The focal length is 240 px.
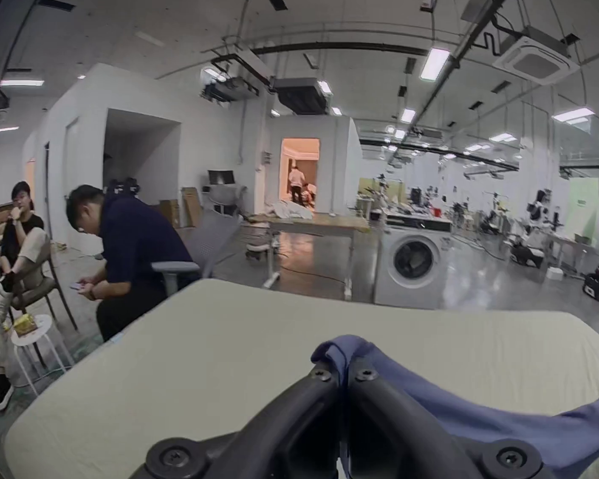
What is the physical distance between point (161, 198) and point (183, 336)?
553.4cm

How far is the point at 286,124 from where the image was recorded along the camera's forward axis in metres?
6.763

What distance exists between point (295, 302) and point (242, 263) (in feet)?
7.629

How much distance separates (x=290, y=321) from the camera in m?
0.820

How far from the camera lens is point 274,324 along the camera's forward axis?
797 millimetres

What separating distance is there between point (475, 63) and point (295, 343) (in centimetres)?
806.6

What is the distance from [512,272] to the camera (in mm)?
2967

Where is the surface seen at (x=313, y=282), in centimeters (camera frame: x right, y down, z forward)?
(14.4, 46.5, 257.4)

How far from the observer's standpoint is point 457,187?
6498 millimetres

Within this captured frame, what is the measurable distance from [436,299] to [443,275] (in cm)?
23.6

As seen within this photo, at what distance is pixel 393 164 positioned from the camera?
7.350 metres

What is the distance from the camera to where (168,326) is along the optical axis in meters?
0.726

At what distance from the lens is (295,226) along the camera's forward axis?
2.048m

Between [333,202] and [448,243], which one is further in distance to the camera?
[333,202]

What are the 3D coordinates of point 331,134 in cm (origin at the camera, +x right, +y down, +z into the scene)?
(82.0, -301.6, 648.3)

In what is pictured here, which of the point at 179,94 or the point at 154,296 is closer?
the point at 154,296

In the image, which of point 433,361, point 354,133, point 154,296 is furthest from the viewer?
point 354,133

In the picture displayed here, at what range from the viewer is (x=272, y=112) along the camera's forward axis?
22.341ft

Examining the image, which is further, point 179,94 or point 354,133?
point 354,133

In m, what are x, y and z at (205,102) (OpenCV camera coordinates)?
(-2.476, -3.412, 5.223)

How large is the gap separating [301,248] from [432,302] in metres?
2.454

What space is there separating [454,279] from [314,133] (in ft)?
18.220

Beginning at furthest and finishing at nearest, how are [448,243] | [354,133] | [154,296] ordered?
1. [354,133]
2. [448,243]
3. [154,296]
